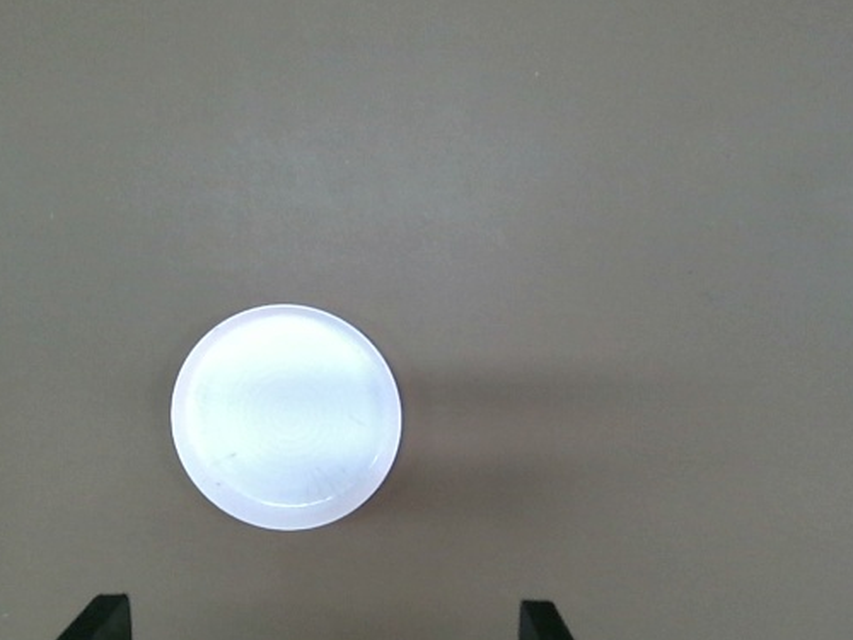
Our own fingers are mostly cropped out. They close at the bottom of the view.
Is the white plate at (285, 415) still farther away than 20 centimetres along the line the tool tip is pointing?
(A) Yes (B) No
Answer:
(A)
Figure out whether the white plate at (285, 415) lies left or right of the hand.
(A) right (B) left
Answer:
(B)
